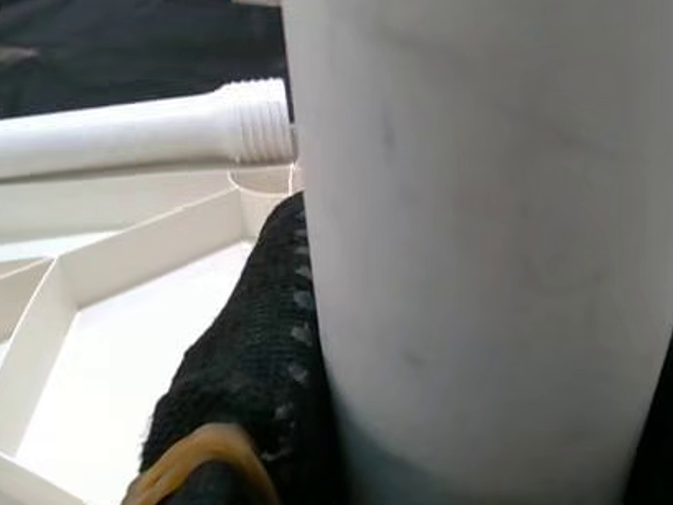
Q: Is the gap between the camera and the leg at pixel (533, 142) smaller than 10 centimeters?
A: yes
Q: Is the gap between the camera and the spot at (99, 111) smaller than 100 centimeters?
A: yes
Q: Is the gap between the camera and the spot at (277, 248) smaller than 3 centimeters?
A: no
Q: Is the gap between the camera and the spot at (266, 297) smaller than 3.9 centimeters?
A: no
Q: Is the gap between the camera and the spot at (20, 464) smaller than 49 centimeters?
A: yes
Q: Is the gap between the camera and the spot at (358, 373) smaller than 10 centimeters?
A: yes
